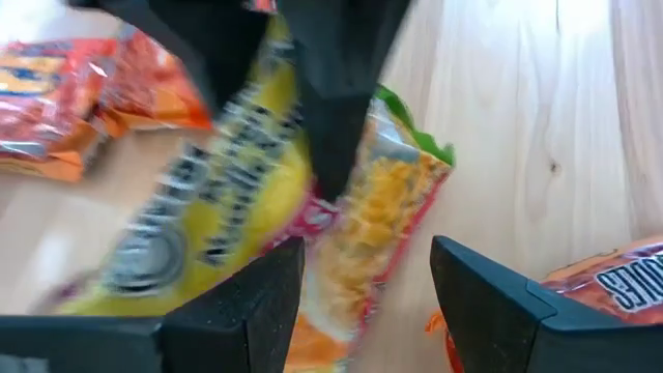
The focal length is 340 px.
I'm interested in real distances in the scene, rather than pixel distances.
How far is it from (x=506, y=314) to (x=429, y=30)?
0.21 m

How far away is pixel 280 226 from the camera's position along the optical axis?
0.361 ft

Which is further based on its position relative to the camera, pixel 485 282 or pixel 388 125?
pixel 388 125

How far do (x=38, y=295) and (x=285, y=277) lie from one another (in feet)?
0.71

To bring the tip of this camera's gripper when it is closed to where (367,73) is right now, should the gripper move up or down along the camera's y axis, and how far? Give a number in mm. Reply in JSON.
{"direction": "up", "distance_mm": 51}

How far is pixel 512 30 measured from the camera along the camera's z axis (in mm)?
208

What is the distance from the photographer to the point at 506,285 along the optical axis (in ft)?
0.23

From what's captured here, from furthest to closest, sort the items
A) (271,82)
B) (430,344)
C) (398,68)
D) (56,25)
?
(56,25) → (398,68) → (430,344) → (271,82)

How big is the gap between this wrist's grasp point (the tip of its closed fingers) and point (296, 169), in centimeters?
3.4

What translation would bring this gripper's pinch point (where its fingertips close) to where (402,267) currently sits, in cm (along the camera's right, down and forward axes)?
(2.4, 2.0, 5.9)

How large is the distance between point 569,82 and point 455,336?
171 mm

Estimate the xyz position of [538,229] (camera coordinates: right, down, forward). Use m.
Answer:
(0.099, 0.019, 0.161)

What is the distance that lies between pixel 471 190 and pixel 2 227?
316 millimetres

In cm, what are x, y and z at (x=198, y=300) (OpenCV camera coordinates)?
(-2.6, 2.1, 6.4)

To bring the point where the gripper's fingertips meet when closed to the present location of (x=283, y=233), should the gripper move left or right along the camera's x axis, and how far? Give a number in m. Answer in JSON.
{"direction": "left", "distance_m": 0.027}

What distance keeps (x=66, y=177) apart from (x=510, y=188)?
26.9 centimetres

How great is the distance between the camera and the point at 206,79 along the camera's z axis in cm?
11.9

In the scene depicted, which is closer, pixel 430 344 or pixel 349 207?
pixel 349 207

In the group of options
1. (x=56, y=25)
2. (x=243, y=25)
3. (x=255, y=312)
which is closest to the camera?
(x=255, y=312)

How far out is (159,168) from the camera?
8.98 inches

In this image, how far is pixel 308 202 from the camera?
0.368 ft

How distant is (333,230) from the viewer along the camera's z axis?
119mm

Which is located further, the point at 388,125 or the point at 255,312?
the point at 388,125

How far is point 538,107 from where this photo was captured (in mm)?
185

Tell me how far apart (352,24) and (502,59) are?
0.513ft

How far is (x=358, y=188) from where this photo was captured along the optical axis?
118mm

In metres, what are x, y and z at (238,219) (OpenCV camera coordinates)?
(-0.029, 0.009, 0.103)
